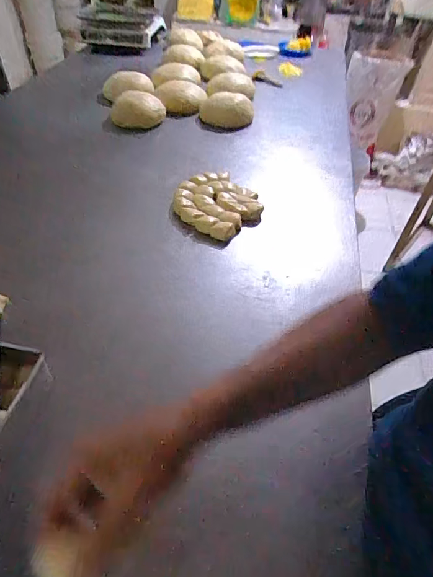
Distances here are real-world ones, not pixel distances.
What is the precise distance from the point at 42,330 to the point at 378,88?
2.22 meters

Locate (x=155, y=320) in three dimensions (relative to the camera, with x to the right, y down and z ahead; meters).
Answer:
(-0.103, 0.055, 0.630)

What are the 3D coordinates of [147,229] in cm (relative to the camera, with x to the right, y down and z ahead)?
(-13.8, -11.6, 75.9)

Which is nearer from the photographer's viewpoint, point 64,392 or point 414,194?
point 64,392

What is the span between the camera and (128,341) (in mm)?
612

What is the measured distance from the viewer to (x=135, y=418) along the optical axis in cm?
58.2

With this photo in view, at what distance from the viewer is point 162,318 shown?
633mm

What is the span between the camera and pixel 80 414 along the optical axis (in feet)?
1.84

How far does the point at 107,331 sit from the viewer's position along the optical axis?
1.987ft

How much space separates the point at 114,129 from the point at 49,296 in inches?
29.80

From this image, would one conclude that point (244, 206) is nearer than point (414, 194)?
Yes

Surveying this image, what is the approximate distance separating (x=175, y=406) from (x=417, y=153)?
7.918 ft

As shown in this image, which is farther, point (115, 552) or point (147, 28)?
point (147, 28)

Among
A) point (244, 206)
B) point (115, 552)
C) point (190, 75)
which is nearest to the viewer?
point (115, 552)

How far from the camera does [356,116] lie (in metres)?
2.12

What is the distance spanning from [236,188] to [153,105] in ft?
1.48

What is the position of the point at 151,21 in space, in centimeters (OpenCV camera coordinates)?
(-26.7, -108.3, 156.8)

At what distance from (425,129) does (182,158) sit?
186.9 cm

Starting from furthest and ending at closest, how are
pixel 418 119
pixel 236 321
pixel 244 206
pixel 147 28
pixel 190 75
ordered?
pixel 418 119 → pixel 147 28 → pixel 190 75 → pixel 244 206 → pixel 236 321

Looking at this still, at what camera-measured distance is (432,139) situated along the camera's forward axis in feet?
7.66

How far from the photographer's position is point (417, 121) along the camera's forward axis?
232.5cm

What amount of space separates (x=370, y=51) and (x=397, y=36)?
0.17 meters

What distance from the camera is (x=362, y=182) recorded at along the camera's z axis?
2362mm
